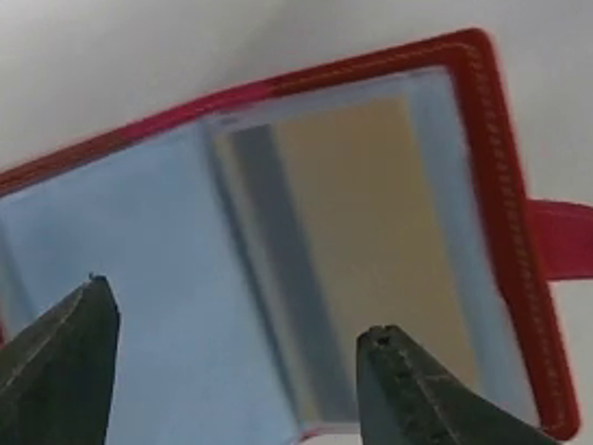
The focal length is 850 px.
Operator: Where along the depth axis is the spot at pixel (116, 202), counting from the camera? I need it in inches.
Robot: Close to 8.1 inches.
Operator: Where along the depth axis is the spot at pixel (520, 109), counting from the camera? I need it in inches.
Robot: 11.1 inches.
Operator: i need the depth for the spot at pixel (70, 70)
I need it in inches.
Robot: 8.1 inches.
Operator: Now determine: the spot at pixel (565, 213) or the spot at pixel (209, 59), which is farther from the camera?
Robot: It would be the spot at pixel (209, 59).
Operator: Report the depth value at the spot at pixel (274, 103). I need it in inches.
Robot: It's about 8.5 inches away.
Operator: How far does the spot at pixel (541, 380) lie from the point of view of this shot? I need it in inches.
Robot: Close to 7.8 inches.
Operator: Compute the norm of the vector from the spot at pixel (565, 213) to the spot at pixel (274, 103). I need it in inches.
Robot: Approximately 3.0 inches.
